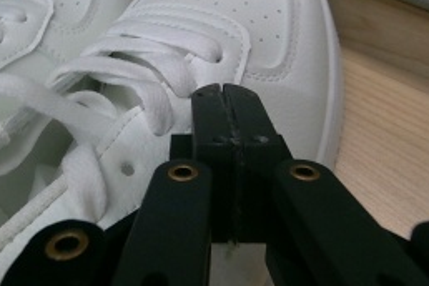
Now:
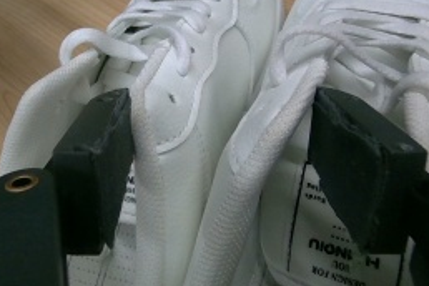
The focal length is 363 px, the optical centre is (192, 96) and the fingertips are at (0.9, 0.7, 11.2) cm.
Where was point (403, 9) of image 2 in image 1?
[180, 36]
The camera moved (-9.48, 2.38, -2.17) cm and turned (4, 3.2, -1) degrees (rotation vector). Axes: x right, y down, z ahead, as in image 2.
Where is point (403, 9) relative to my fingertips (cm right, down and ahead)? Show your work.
Match in image 1: (180, 36)
Lens distortion: small
Corrected for the turn = (180, 36) rotated by (-4, -3.2, 1) degrees = (161, 61)
Parallax in x = 161 - 403 = -242 px
Pixels from centre = 161 - 192 = -31 px
Depth = (focal length * move right - pixels from centre * move ahead) / parallax = (363 * (-9.48) - (-31) * (-2.17)) / (-242) = (-3441.24 - 67.27) / (-242) = -3508.51 / (-242) = 14.5 cm
Right of the camera = (x - centre x) * depth / focal length = (403 - 192) * 14.5 / 363 = 8.4 cm
Down from the camera = (y - centre y) * depth / focal length = (9 - 96) * 14.5 / 363 = -3.5 cm
From the fingertips = (right, down, depth) - fingertips = (8.4, -3.5, 14.5) - (0.9, 0.7, 11.2) = (7.5, -4.2, 3.3) cm
Would closing now pinch that exact spot? no
